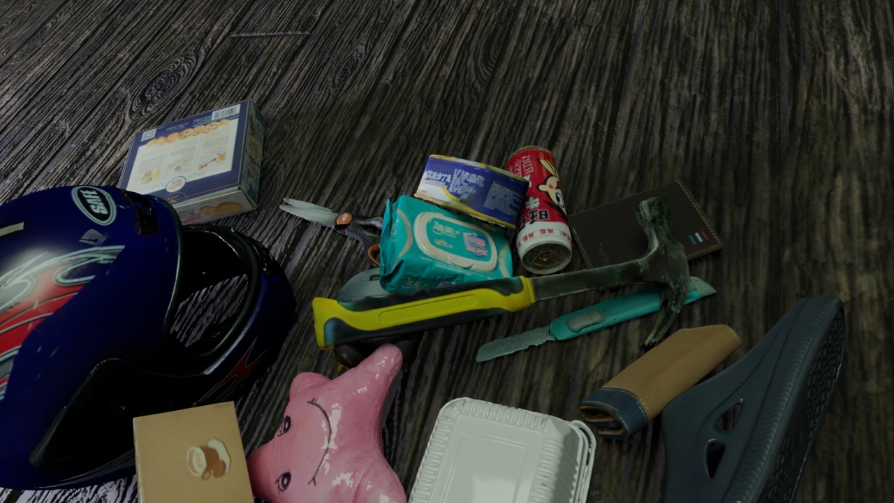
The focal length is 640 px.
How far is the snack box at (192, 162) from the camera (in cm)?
84.4
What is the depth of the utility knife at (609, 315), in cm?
58.2
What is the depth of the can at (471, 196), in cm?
64.9
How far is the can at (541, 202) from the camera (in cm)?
65.1
